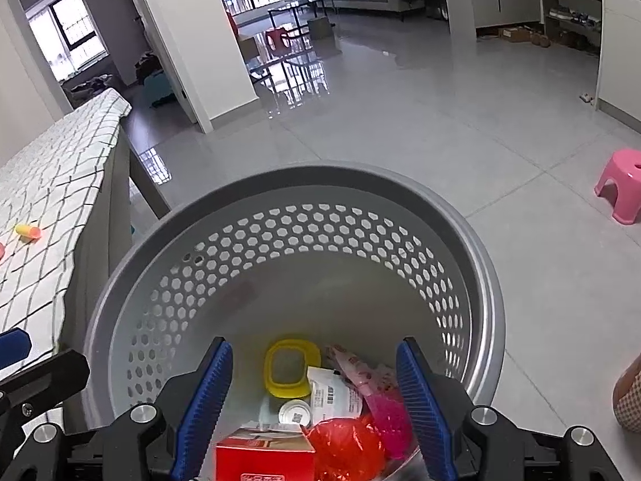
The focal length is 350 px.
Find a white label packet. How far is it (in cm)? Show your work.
Position in the image: (332, 393)
Opposite edges: (310, 396), (355, 392)
Apparent span = √((355 − 310)² + (396 − 392)²) = 45 px
Real span ≈ 5.0 cm
Depth = focal length × real span / apparent span = 350 × 5.0 / 45 = 38.9 cm
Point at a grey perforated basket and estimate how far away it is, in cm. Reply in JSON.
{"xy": [426, 242], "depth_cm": 23.1}
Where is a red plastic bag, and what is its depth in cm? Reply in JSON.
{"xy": [346, 450], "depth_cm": 28.3}
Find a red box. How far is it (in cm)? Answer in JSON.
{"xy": [265, 473], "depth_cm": 14.9}
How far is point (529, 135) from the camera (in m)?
1.39
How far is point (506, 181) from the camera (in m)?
1.22
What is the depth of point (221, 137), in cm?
208.1
